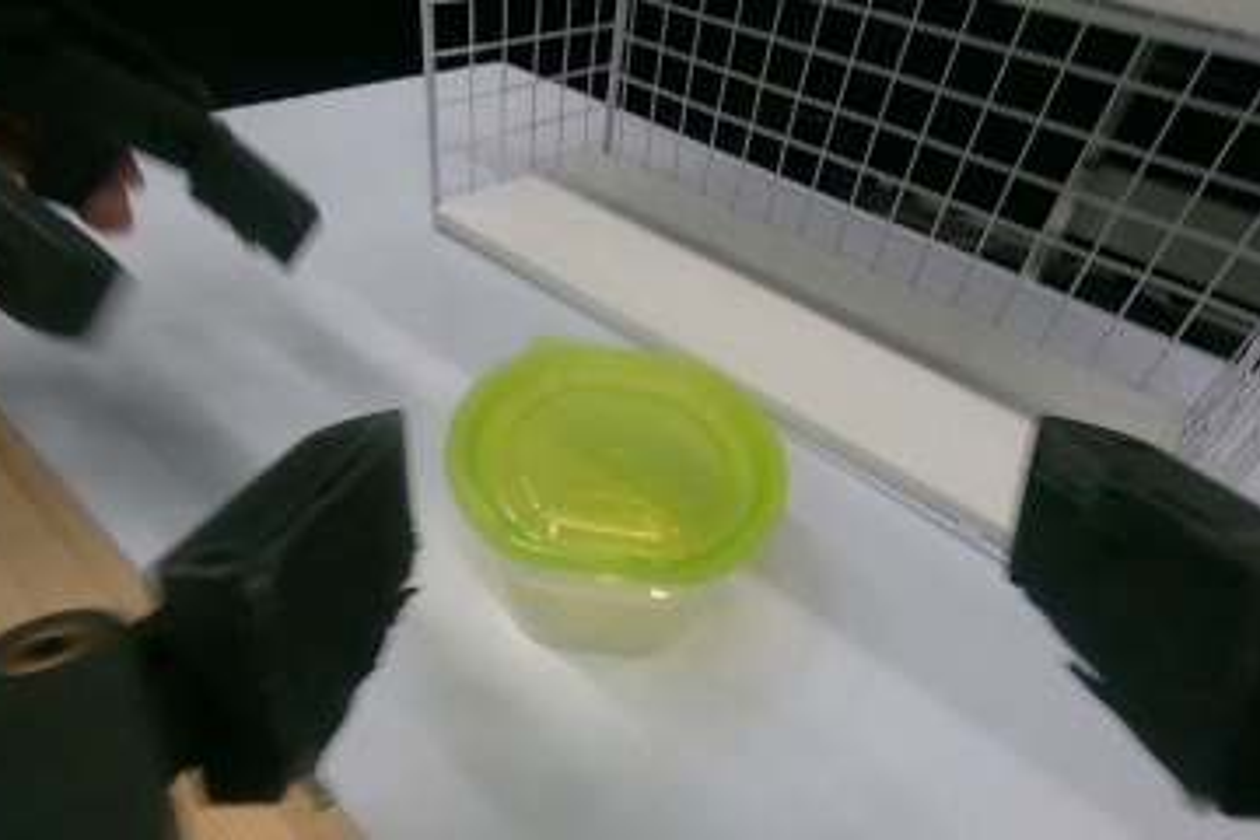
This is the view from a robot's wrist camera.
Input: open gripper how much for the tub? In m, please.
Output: ~0.094 meters
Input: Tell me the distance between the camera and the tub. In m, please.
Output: ~0.253 meters
